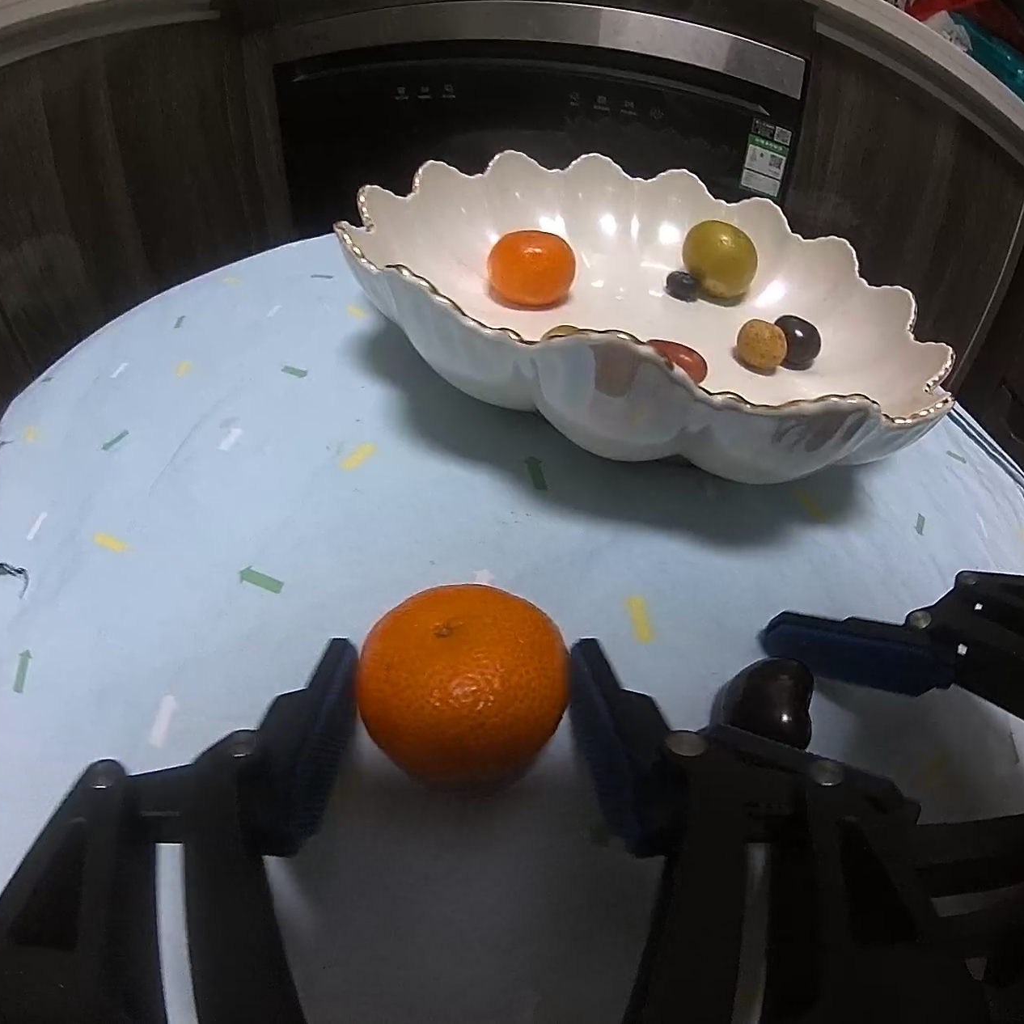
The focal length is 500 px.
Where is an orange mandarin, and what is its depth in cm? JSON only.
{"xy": [463, 685], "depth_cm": 9.0}
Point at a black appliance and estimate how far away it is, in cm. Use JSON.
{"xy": [549, 103], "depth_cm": 36.4}
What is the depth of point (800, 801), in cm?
5.7
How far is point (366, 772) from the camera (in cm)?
11.0
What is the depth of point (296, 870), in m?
0.09
